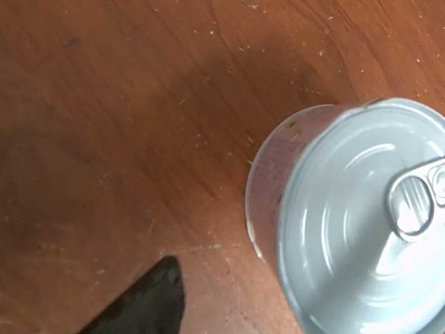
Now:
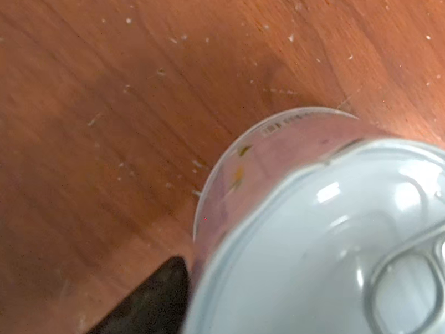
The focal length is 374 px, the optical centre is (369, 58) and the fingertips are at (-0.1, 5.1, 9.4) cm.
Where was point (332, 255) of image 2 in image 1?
[365, 173]
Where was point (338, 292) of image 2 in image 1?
[367, 198]
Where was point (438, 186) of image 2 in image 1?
[431, 136]
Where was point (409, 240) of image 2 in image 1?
[412, 168]
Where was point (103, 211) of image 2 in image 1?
[183, 168]
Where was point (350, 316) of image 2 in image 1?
[375, 216]
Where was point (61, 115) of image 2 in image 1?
[161, 95]
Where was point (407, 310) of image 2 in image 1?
[411, 216]
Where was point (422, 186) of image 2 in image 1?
[420, 135]
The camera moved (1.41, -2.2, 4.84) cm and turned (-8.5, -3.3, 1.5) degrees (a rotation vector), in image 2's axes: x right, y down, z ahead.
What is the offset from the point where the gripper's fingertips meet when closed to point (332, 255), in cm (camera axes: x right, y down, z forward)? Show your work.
Same point in image 1: (365, 173)
Lens distortion: small
Corrected for the turn = (365, 173) rotated by (8.5, 3.3, -1.5) degrees = (389, 114)
Parallax in y = 114 - 255 = -141 px
Pixels from centre = 114 - 58 = 56 px
Depth = (focal length * move down - pixels from centre * move ahead) / parallax = (374 * (-2.2) - 56 * 4.84) / (-141) = (-822.8 - 271.04) / (-141) = -1093.84 / (-141) = 7.8 cm
Right of the camera ≈ -0.7 cm
Down from the camera ≈ 3.8 cm
From the fingertips = (right, down, depth) - fingertips = (-0.7, 3.8, 7.8) - (-0.1, 5.1, 9.4) = (-0.6, -1.3, -1.6) cm
Would closing now pinch that exact spot? no
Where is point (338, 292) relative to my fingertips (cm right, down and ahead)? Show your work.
Same point in image 1: (367, 198)
Lens distortion: small
Corrected for the turn = (367, 198) rotated by (8.5, 3.3, -1.5) degrees = (391, 138)
Parallax in y = 138 - 292 = -154 px
Pixels from centre = 138 - 58 = 80 px
Depth = (focal length * move down - pixels from centre * move ahead) / parallax = (374 * (-2.2) - 80 * 4.84) / (-154) = (-822.8 - 387.2) / (-154) = -1210 / (-154) = 7.9 cm
Right of the camera ≈ -0.6 cm
Down from the camera ≈ 4.6 cm
From the fingertips = (right, down, depth) - fingertips = (-0.6, 4.6, 7.9) - (-0.1, 5.1, 9.4) = (-0.5, -0.5, -1.5) cm
Would closing now pinch that exact spot? maybe
